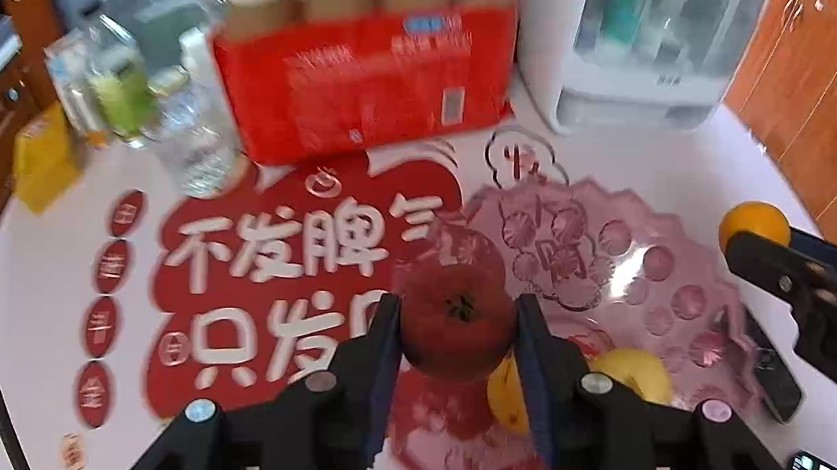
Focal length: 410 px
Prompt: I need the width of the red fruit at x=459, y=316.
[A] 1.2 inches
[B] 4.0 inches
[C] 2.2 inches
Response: A

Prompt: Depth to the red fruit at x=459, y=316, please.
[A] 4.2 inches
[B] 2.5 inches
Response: A

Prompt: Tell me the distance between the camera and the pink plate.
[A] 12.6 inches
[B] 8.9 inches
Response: A

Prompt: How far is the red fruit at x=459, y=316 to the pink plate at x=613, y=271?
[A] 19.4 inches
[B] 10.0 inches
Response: B

